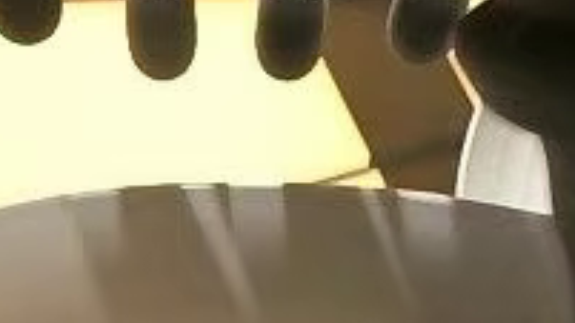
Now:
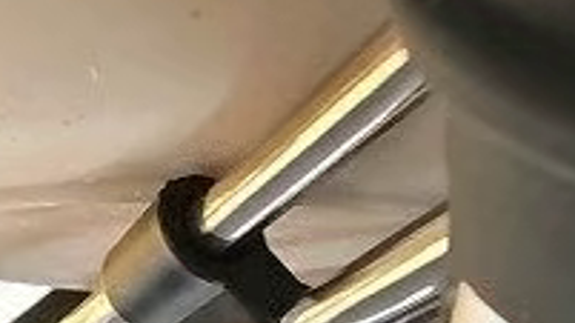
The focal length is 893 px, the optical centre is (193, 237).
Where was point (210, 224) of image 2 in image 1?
out of view
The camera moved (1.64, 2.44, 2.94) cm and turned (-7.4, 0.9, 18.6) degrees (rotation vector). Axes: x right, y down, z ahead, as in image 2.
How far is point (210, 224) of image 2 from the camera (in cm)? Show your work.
Same point in image 1: out of view, so can't triangulate
Estimated depth ≈ 11.6 cm
